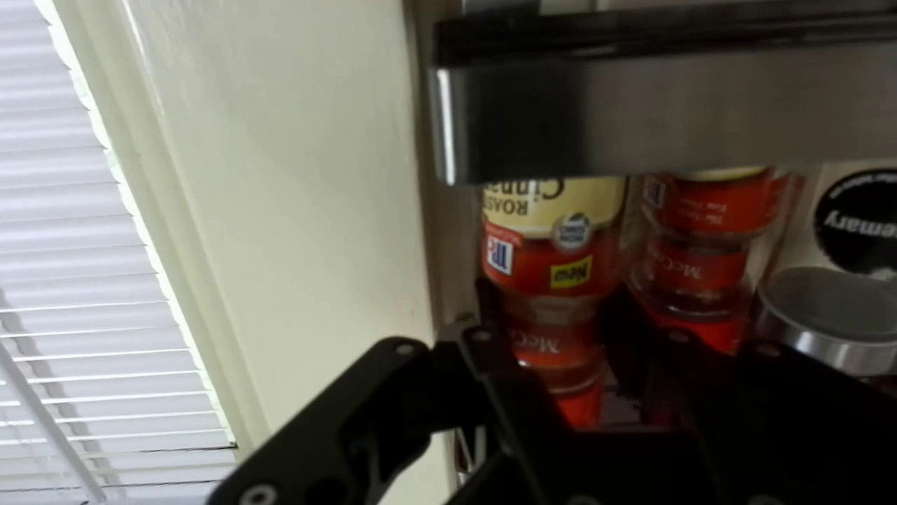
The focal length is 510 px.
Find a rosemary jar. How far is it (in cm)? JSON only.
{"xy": [834, 302], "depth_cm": 16.5}
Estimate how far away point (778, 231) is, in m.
0.167
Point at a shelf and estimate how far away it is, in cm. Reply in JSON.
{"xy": [666, 113], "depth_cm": 10.7}
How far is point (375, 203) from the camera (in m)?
0.185
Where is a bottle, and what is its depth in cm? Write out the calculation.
Pixel: (546, 266)
Edges: (484, 296), (599, 302)
Size in pixels = sqrt((599 - 484)**2 + (302 - 296)**2) = 115 px
Physical size ~ 3.4 cm
Depth = focal length * physical size / size in pixels = 510 * 3.4 / 115 = 15.1 cm
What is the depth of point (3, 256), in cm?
32.2
